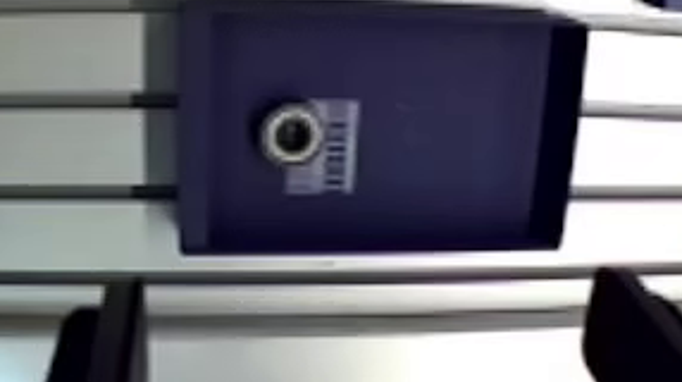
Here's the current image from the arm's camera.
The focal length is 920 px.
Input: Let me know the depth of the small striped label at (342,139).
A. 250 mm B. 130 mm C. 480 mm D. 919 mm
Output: C
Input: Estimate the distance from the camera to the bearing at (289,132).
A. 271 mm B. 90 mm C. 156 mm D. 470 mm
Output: D
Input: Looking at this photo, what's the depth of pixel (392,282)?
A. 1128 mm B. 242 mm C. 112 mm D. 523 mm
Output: D
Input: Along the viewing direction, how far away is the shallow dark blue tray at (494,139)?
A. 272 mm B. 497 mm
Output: B
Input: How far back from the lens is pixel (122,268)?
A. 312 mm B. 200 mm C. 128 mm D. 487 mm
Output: D
